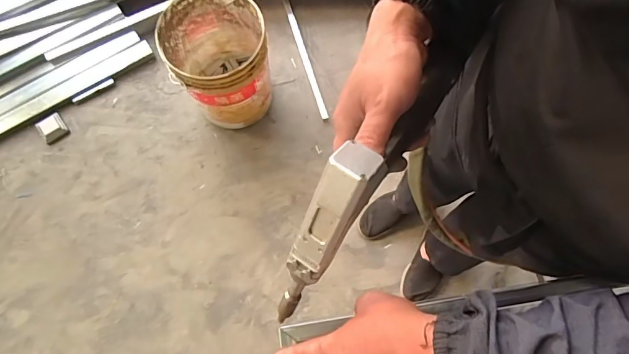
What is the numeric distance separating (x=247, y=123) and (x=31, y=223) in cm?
75.7

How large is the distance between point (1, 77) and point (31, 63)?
11.8cm

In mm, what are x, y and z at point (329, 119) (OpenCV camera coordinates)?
(50, -195, 1434)

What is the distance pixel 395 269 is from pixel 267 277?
40.1 centimetres

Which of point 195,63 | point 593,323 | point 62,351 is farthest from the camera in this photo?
point 195,63

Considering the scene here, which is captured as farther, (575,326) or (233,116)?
(233,116)

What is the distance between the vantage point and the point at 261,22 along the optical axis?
3.877 feet

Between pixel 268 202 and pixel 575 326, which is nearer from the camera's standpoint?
pixel 575 326

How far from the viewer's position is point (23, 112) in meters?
1.523

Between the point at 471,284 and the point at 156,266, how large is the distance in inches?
38.24

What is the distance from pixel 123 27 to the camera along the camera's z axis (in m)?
1.517

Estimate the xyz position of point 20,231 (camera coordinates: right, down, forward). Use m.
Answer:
(-0.935, 0.173, 1.355)

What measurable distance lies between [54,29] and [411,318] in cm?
164.5

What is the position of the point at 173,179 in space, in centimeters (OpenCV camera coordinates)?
(-46.9, 1.0, 140.6)

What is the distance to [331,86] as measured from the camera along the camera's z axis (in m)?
1.498

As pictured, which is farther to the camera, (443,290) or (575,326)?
(443,290)

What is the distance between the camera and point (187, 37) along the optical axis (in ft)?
4.246

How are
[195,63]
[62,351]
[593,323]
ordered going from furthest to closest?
1. [195,63]
2. [62,351]
3. [593,323]

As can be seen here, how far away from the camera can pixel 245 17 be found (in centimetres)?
125.5

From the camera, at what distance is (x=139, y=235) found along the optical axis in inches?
53.05

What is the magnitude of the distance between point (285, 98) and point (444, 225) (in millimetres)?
763

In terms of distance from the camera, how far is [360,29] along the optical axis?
5.050ft

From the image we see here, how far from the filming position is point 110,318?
49.95 inches
